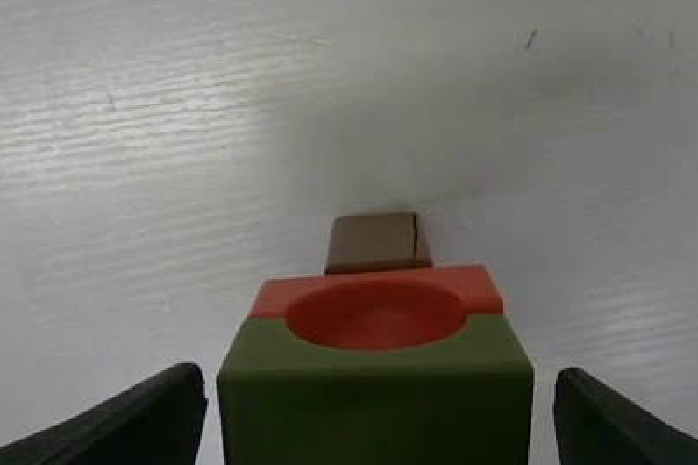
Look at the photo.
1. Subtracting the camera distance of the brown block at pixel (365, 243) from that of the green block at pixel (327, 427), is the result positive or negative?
Negative
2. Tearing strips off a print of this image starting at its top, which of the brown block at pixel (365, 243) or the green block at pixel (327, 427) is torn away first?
The brown block
